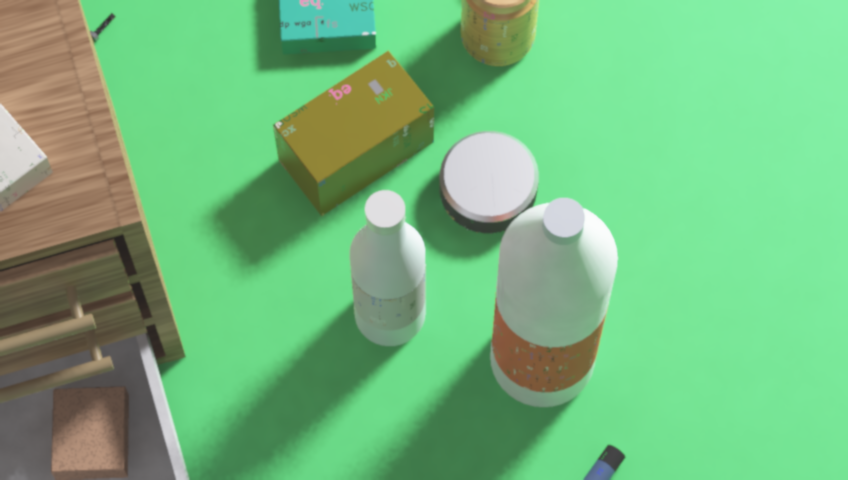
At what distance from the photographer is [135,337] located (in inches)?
71.26

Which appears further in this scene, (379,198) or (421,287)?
(421,287)

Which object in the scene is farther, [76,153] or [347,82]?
[347,82]

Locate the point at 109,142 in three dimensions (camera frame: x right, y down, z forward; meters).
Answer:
(-0.227, -0.070, 1.561)

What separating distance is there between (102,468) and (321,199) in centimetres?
29.4

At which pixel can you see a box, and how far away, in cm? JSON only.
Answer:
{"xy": [90, 433], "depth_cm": 175.3}

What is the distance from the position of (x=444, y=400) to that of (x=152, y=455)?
246 millimetres

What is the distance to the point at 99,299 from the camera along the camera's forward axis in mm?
1618

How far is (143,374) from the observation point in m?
1.80

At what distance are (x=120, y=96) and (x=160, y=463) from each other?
345 mm

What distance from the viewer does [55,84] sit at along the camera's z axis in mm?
1579

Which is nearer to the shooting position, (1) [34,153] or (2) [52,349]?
(1) [34,153]

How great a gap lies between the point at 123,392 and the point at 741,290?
0.53 m

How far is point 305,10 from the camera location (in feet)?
6.27

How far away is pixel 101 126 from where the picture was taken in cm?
156.6

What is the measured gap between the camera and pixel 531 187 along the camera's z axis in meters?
1.84

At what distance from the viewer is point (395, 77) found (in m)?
1.84

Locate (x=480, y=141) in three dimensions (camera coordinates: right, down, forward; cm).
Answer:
(4.9, -8.5, 185.7)
